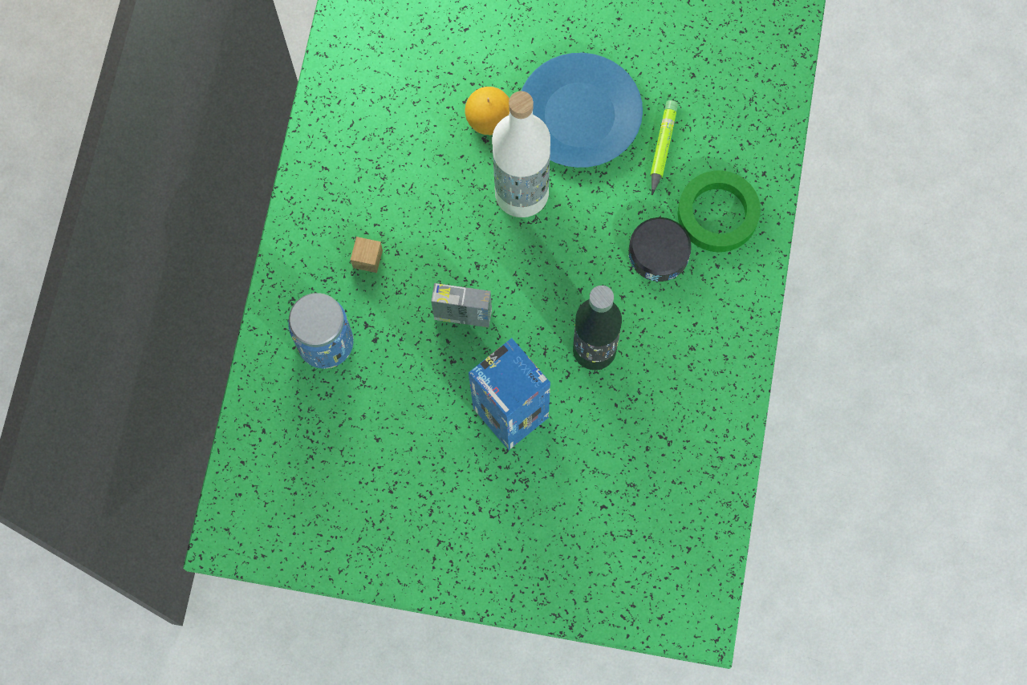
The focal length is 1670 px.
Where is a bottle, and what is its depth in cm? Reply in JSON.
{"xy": [597, 330], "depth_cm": 212.4}
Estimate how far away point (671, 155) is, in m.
2.365
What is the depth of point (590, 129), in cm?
237.3
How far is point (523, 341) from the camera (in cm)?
228.8
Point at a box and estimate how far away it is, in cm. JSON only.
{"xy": [461, 305], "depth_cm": 221.6}
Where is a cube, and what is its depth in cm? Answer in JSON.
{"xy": [367, 254], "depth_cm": 229.0}
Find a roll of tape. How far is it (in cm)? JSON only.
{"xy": [731, 186], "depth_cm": 232.8}
